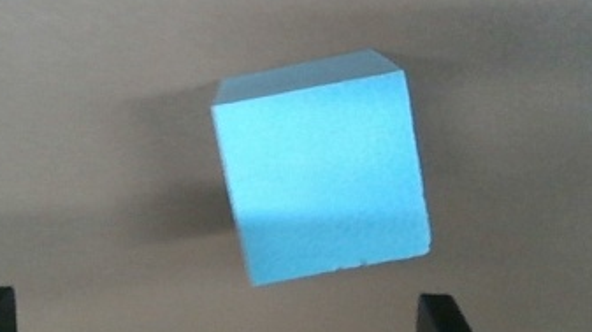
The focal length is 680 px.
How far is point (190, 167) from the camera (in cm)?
27.3
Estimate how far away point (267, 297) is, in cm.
28.0
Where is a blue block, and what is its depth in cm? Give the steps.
Location: (315, 137)
Edges: (226, 182), (415, 148)
Apparent size = √((415 − 226)² + (182 − 148)²) = 192 px
True size ≈ 5.7 cm
Depth = focal length × true size / apparent size = 680 × 5.7 / 192 = 20.2 cm
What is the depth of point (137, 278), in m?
0.277
